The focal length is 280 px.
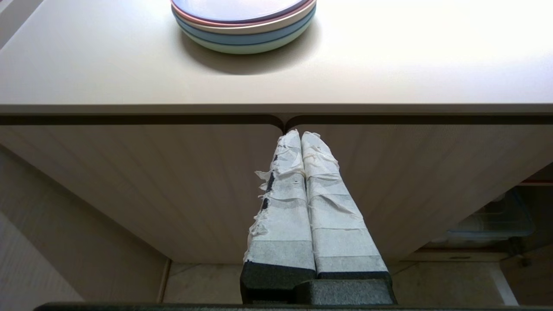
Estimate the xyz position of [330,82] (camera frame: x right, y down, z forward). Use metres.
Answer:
(0.057, -0.081, 0.295)

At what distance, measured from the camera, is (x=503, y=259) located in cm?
89.9

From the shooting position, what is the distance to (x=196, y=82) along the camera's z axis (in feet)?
0.985

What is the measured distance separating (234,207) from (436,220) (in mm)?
414

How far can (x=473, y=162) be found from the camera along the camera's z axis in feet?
1.225

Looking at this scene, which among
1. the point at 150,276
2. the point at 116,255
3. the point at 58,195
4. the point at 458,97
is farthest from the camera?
the point at 150,276

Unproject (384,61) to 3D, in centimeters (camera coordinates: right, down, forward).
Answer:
(12.0, -10.9, 30.9)

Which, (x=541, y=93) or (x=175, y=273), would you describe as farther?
(x=175, y=273)

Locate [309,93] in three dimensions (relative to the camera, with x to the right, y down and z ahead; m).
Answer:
(0.034, -0.067, 0.288)

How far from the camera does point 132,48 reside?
0.331 metres

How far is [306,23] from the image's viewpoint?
12.20 inches

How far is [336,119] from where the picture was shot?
307mm

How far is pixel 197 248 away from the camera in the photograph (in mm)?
772

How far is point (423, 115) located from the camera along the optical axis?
302mm

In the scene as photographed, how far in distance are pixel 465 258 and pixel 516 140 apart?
76.6 cm

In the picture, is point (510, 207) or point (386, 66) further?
point (510, 207)

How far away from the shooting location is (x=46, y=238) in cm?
46.8

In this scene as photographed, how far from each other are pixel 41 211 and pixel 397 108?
1.822ft

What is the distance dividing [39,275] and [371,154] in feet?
1.831

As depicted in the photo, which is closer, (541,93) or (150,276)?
(541,93)

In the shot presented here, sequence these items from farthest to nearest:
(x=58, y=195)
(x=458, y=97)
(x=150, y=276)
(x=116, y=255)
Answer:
(x=150, y=276), (x=116, y=255), (x=58, y=195), (x=458, y=97)

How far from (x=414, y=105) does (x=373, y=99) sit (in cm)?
4.2

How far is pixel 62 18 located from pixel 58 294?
0.462 metres
